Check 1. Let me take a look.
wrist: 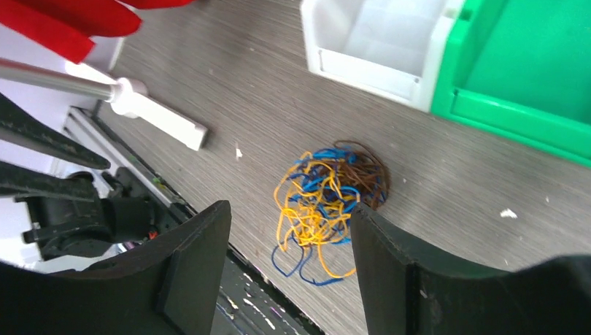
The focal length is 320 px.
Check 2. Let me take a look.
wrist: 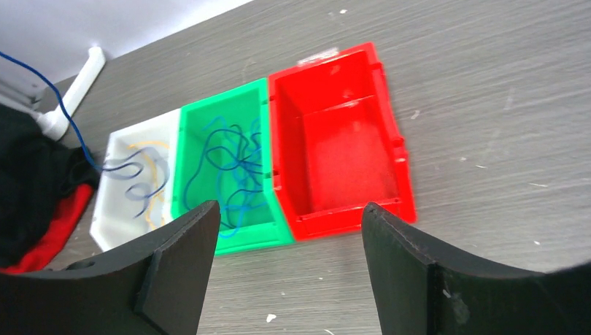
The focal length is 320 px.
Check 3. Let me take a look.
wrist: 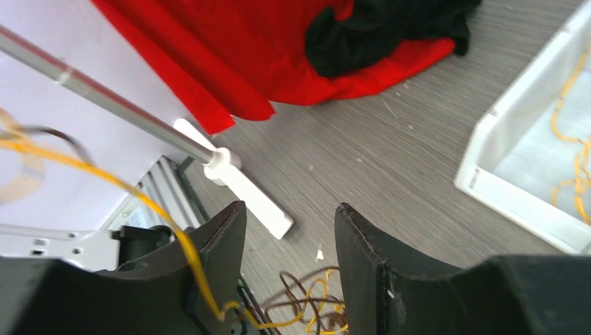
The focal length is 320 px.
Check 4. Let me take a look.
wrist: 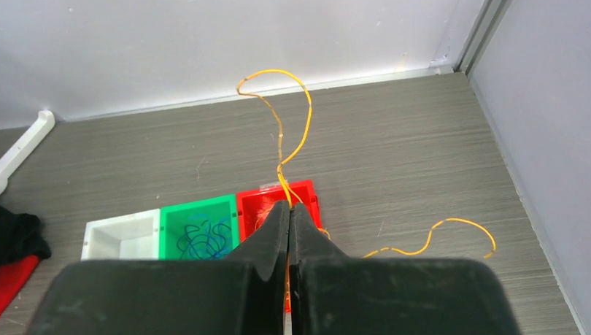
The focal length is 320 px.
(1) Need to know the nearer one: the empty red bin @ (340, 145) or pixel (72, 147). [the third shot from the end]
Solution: The empty red bin @ (340, 145).
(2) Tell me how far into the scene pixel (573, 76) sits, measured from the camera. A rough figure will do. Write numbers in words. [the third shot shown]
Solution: Thirty-one centimetres.
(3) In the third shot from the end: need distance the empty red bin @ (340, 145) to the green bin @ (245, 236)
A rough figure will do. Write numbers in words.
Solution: Fifteen centimetres.
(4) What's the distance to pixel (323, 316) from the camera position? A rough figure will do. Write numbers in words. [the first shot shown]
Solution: Thirty-two centimetres.
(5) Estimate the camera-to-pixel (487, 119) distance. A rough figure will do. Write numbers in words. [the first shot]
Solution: Twenty-two centimetres.
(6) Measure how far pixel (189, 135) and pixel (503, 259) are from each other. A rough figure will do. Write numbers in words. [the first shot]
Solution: Thirty-five centimetres.
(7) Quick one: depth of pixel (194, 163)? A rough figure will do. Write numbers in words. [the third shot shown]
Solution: Fifty-nine centimetres.
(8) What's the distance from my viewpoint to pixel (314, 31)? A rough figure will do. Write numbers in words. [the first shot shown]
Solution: Twenty-seven centimetres.
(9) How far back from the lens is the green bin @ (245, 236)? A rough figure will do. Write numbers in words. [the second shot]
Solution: Thirty-three centimetres.
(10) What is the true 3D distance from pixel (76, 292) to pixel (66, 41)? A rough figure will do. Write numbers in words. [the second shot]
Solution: Seventy-nine centimetres.
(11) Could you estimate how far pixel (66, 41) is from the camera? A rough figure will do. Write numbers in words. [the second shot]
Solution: Sixty-five centimetres.
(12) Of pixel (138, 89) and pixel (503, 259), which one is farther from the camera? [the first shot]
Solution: Pixel (138, 89).
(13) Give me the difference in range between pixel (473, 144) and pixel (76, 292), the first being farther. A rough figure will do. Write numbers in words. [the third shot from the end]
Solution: Twenty-seven centimetres.
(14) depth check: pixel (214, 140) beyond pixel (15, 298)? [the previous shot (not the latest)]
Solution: Yes.
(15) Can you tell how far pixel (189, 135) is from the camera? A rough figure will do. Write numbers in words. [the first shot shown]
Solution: Forty centimetres.
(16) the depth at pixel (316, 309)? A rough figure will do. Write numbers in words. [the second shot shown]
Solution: Thirty-two centimetres.
